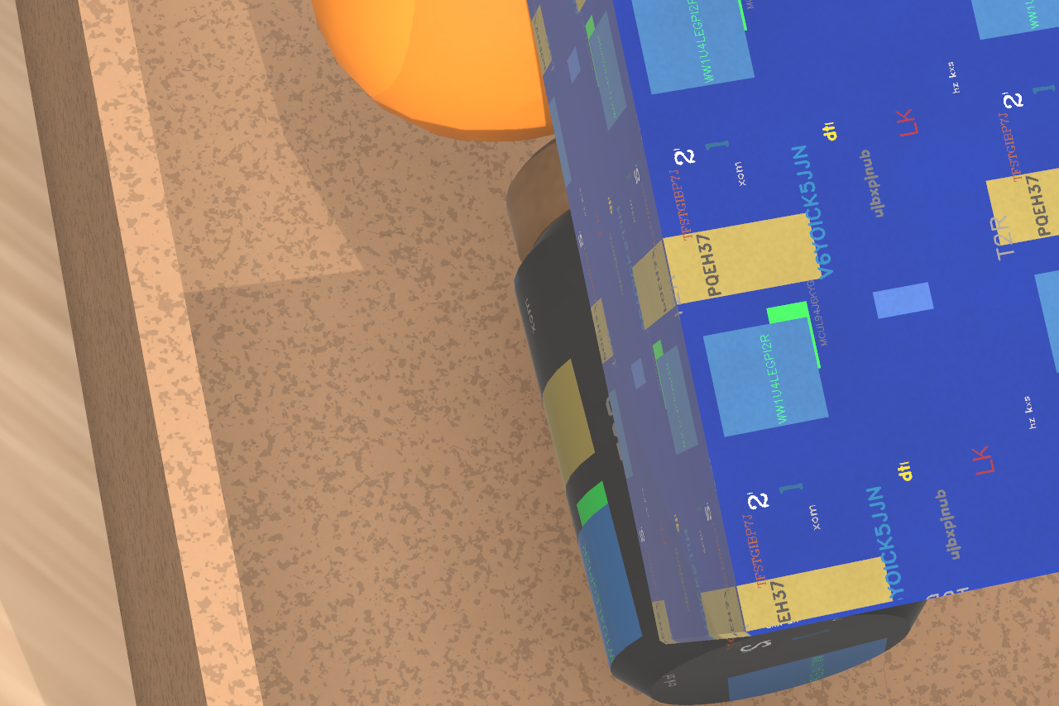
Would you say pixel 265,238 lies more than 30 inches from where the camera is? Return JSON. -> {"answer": false}
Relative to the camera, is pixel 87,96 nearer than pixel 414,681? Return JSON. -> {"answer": true}
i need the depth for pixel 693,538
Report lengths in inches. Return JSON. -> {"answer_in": 13.8}
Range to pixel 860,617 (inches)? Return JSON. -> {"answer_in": 16.2}
